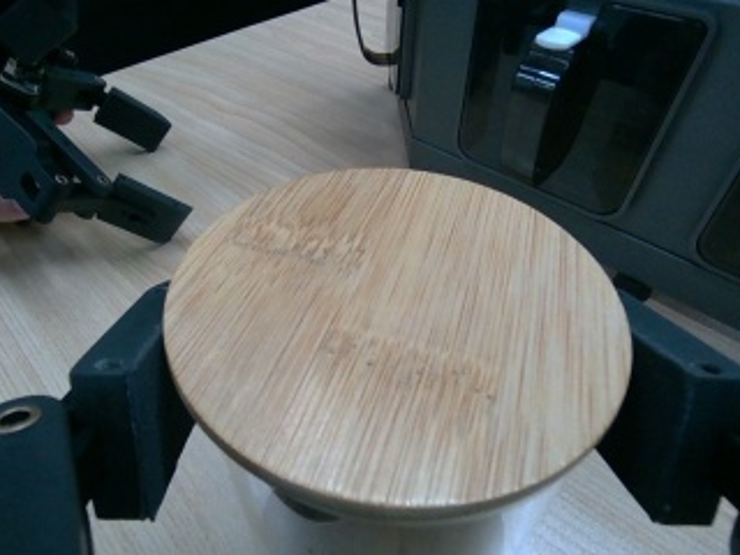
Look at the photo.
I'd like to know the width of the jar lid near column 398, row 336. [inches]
2.5 inches
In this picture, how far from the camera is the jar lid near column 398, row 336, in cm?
6.9 centimeters
